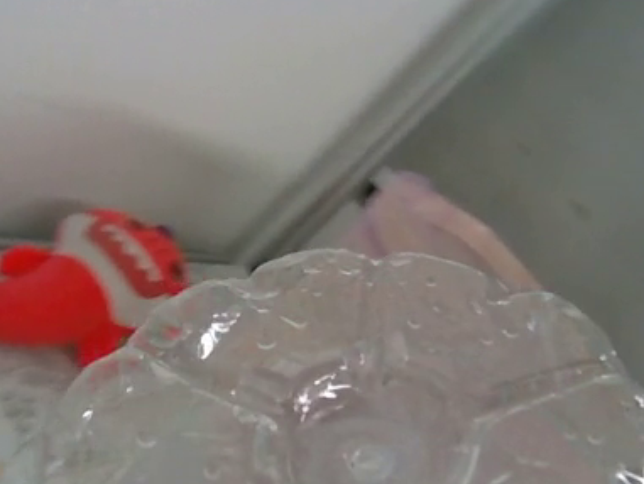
(1) camera to the point at 305,354 distance pls
Solution: ~7.4 centimeters
(2) What distance is the point at 56,26 from the camera at?
Solution: ~53.2 centimeters
(3) Depth of the point at 19,75 from the viewer?
Solution: ~54.7 centimeters
(4) I'd like to know the distance between the point at 146,175 and the point at 296,342.
Solution: ~69.0 centimeters
